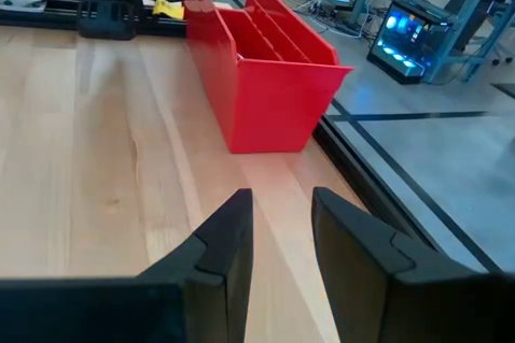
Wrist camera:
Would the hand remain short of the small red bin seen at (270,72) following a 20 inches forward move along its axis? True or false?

false

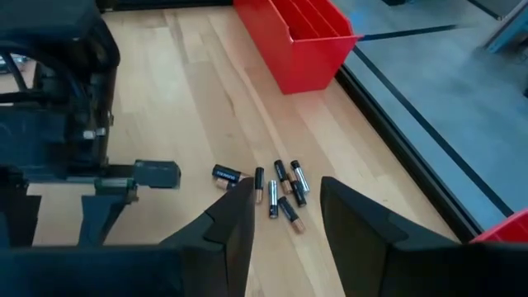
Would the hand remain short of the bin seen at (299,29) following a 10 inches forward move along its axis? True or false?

true

